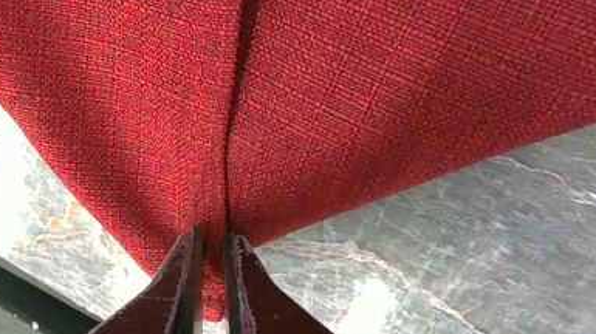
Prompt: Check whether the end effector's approach axis comes within 1 inch of the cloth near (240, 22).
Response: nope

